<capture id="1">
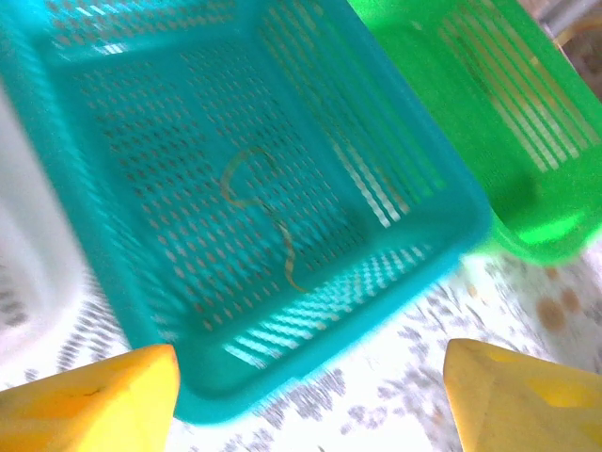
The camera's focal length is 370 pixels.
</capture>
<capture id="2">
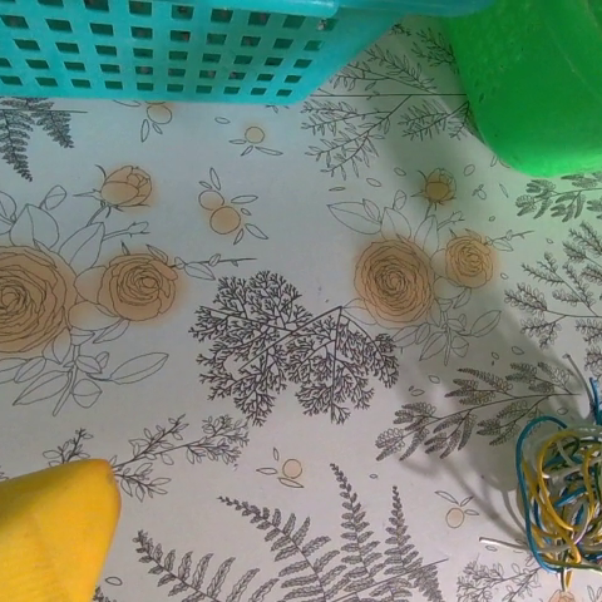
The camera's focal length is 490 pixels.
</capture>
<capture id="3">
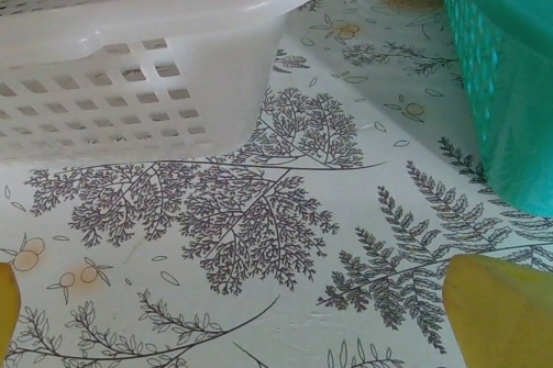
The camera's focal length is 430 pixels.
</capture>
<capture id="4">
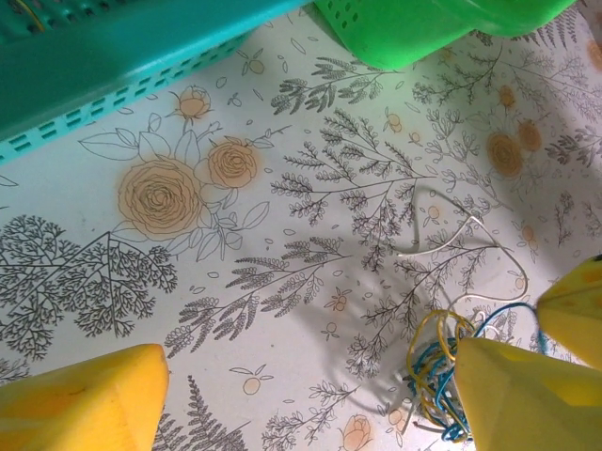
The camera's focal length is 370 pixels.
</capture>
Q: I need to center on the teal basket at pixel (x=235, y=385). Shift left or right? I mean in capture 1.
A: left
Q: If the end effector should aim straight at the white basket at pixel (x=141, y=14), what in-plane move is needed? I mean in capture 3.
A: 1.9 centimeters to the left, 5.3 centimeters up
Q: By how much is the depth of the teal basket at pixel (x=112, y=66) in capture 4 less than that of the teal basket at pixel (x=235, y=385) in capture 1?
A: 9.7 centimeters
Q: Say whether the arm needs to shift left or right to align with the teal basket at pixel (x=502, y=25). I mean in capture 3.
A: right
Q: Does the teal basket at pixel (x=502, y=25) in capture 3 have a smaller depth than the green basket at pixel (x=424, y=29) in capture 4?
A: yes
